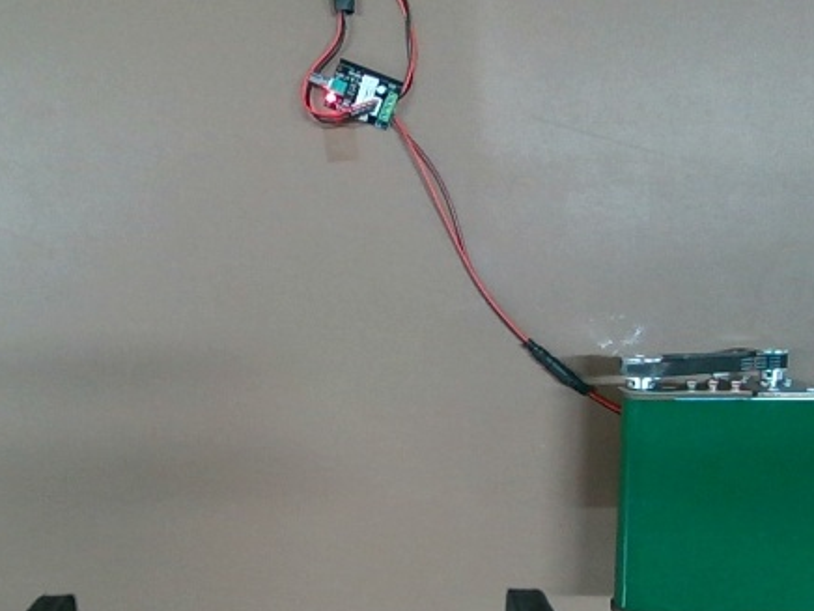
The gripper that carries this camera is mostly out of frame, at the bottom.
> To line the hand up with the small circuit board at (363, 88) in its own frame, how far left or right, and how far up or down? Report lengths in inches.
right 1.0 in and up 8.1 in
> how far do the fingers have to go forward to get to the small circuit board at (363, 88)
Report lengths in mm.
370 mm
